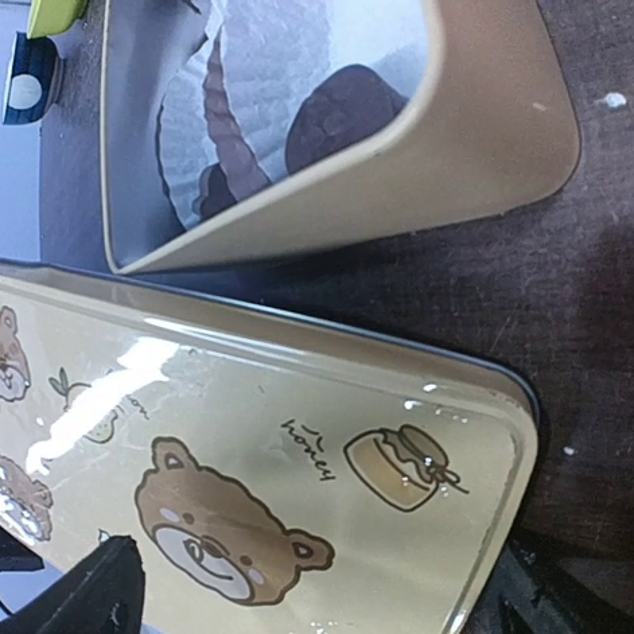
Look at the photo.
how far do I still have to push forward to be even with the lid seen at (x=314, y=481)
0.4in or so.
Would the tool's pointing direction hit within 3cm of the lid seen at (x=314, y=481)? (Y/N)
Y
